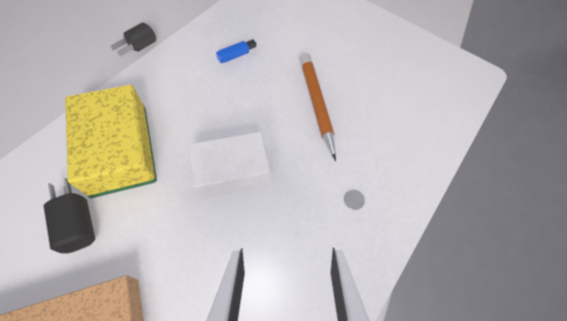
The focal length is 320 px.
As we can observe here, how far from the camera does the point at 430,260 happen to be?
105.5cm

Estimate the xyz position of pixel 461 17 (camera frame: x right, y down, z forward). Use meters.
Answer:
(0.250, -0.201, 0.448)

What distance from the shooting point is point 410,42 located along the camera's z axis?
41.7cm

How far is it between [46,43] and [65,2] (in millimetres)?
74

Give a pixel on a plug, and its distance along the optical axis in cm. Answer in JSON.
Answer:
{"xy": [68, 221], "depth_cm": 25.9}

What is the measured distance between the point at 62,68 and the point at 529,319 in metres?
1.352

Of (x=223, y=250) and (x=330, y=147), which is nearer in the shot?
(x=223, y=250)

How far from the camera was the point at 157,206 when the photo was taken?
295 mm

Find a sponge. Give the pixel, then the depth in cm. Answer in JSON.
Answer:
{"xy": [108, 141], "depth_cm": 28.4}

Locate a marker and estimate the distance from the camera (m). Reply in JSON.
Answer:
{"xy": [318, 103], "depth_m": 0.344}

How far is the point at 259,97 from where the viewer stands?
0.362 metres

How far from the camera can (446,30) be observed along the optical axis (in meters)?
0.433

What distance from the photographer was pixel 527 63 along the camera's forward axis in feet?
5.049

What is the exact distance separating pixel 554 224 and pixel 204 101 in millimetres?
1375

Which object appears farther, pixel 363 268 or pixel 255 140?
pixel 255 140

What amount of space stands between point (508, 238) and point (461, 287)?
27.3cm

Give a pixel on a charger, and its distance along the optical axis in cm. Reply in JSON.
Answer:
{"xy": [135, 38], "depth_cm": 37.0}

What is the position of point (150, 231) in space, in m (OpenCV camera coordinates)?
(-0.118, 0.064, 0.284)

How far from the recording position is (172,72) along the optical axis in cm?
37.4

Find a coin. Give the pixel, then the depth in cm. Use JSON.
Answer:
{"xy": [354, 200], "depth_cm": 30.4}

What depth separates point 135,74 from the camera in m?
0.370
